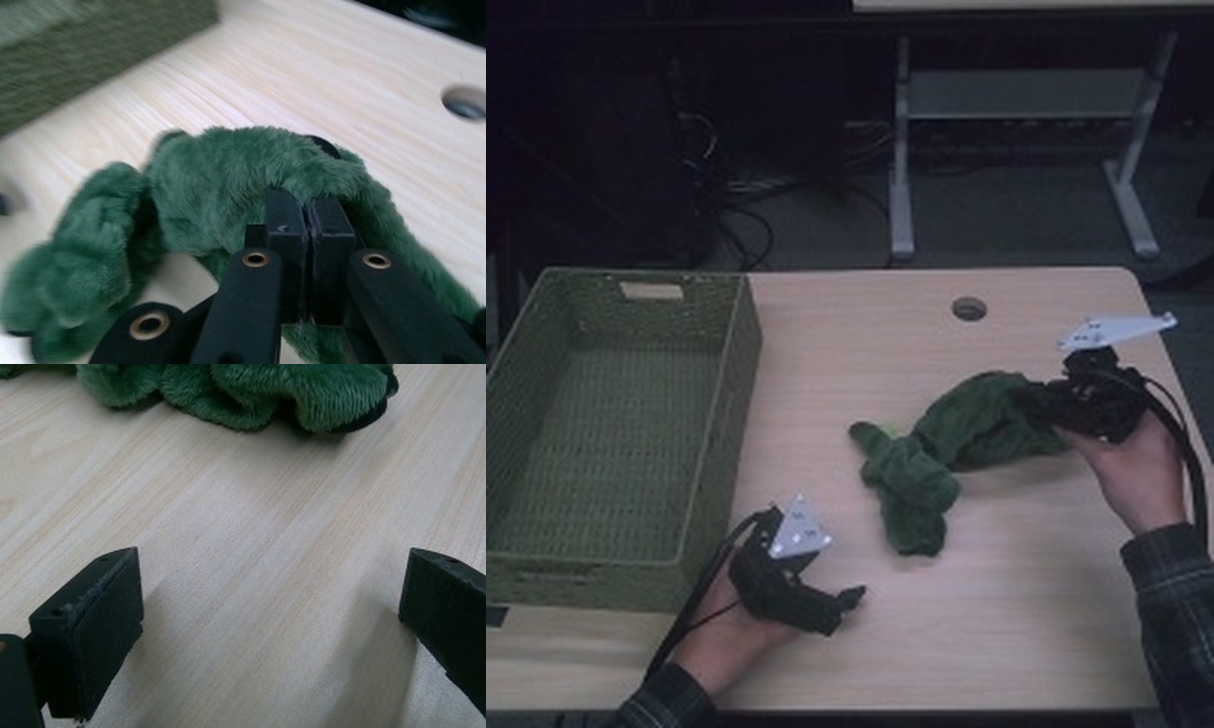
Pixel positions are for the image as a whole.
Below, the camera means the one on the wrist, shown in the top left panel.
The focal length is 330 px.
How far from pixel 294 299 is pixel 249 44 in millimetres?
348

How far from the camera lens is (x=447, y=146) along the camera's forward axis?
261 millimetres

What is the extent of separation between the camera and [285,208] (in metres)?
0.089

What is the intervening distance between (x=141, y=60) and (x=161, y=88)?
0.183 feet

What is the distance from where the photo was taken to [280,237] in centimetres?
7.7

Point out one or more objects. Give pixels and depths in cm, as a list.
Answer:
- cloth (93, 250): 17.0 cm
- plush (307, 173): 10.3 cm

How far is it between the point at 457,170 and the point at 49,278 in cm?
28.1

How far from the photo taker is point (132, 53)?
360mm

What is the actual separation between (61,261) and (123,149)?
14.8cm

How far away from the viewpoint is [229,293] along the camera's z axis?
0.061 meters

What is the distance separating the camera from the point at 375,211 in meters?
0.112

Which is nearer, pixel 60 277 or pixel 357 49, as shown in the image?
pixel 60 277

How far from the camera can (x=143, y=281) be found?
0.726 feet

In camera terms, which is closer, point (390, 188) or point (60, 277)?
point (60, 277)

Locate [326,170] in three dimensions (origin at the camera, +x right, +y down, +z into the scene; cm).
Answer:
(2.6, -0.4, 10.1)

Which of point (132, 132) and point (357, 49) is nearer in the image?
point (132, 132)

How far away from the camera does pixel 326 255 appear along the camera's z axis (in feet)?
0.246

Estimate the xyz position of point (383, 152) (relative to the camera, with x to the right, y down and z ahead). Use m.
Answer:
(0.116, -0.024, 0.265)
